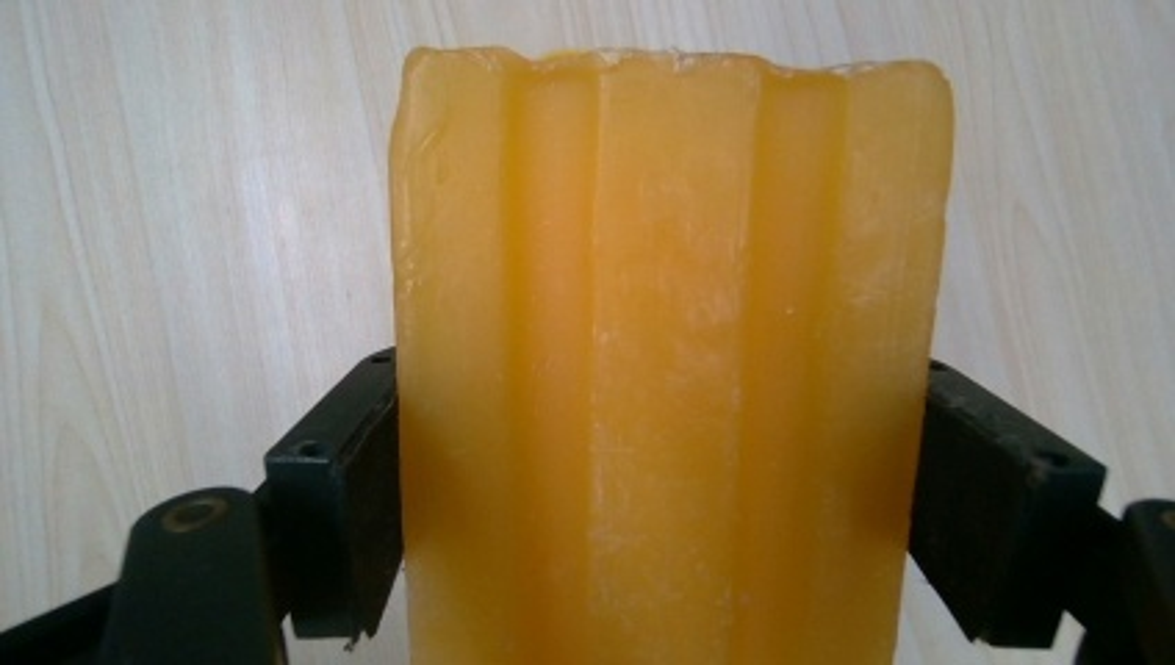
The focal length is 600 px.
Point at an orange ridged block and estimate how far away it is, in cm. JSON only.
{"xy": [666, 209], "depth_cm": 7.0}
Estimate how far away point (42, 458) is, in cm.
20.5
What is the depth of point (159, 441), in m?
0.207
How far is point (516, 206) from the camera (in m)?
0.071
